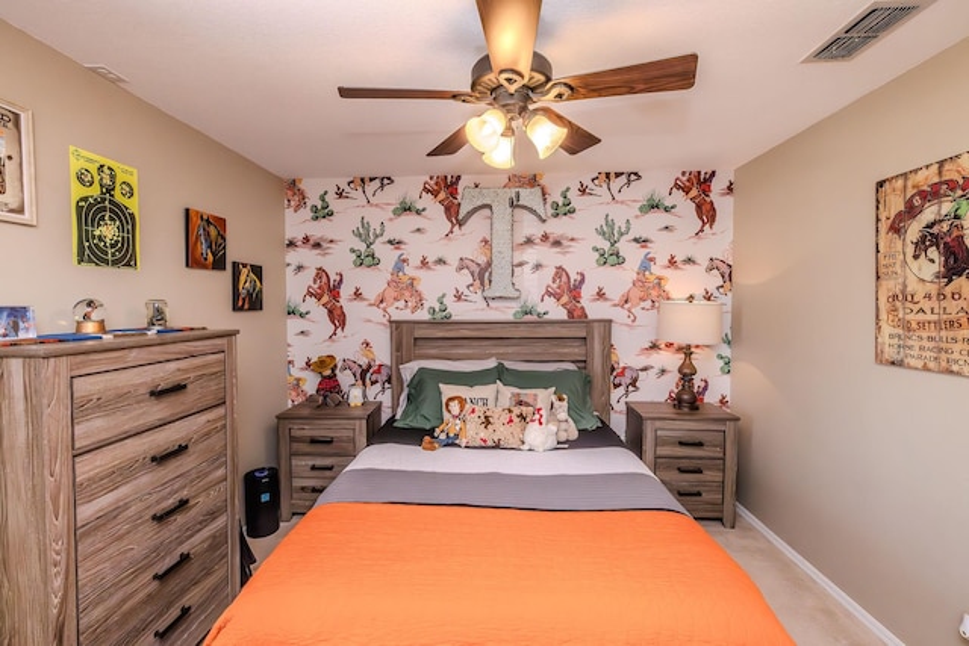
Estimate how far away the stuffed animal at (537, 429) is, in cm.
248.2
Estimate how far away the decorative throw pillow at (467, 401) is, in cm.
285.0
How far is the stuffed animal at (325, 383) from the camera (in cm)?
336.9
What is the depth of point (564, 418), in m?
2.67
